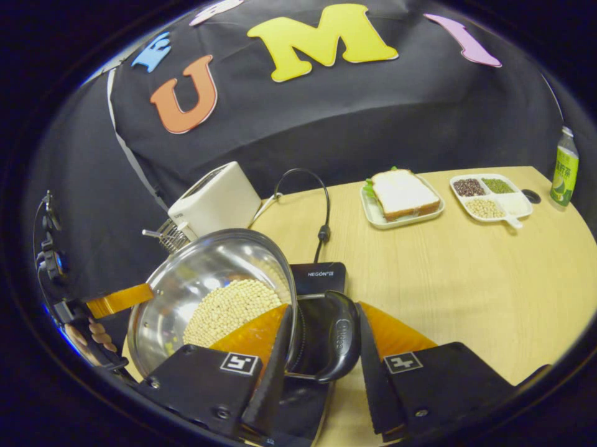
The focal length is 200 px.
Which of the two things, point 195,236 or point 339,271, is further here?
point 195,236

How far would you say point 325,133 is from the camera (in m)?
0.518

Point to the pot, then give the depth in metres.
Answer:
(200, 267), 0.267 metres

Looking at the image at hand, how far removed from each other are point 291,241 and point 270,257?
190 millimetres

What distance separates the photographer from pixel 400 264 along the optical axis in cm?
25.8

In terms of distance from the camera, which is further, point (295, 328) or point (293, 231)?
point (293, 231)

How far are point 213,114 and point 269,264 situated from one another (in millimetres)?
589

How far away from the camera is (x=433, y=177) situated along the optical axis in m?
0.388

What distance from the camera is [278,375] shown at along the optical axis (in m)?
0.062

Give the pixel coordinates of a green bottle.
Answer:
[563, 167]

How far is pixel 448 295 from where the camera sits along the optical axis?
18.4 centimetres

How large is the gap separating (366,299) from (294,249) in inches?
7.24

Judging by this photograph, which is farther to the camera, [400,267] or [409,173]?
[409,173]

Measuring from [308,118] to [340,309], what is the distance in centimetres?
55.6

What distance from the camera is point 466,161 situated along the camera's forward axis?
0.439 metres

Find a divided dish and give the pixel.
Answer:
[492,197]

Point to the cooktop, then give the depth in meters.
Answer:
(318,273), 0.243 meters

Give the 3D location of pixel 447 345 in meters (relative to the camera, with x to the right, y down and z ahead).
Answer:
(0.066, 0.064, 0.055)

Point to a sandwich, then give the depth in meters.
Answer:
[402, 196], 0.327 meters

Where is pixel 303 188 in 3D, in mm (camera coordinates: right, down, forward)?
(16, -130, 642)

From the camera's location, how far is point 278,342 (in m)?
0.088

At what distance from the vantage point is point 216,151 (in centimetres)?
60.1

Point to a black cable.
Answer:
(324,233)
